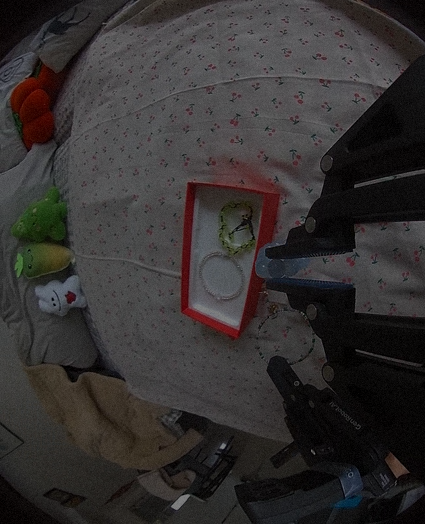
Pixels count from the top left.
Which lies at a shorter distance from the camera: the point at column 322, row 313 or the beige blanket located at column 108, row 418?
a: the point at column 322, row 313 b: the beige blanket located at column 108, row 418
a
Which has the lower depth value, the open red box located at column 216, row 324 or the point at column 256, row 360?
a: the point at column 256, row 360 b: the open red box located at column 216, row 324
b
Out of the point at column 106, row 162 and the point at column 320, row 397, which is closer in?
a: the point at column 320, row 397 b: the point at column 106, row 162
a
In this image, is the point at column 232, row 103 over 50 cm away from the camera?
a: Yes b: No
b
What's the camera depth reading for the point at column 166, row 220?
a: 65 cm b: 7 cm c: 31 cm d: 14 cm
c
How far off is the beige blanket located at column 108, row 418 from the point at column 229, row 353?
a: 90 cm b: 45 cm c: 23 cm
a
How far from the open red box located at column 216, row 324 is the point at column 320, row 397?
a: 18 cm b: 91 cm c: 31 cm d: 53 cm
a
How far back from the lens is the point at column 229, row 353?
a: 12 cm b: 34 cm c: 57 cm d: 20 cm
b
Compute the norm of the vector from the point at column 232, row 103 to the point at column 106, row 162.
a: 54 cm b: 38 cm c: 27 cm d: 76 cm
c
